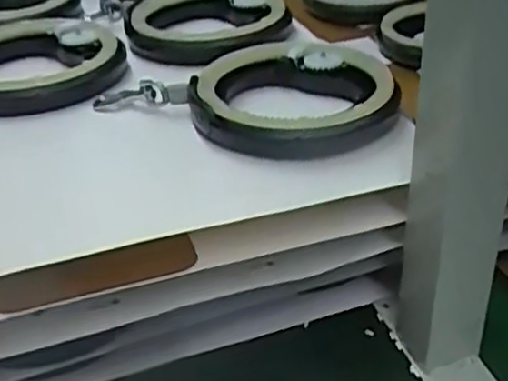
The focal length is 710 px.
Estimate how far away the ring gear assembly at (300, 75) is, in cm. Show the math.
Endpoints: (187, 100), (400, 100)
Real size ≈ 13.5 cm
Size in the image = 400 − 187 = 213 px
Distance from the camera = focal length × real size ÷ size in the image = 710 × 13.5 ÷ 213 = 45.0 cm
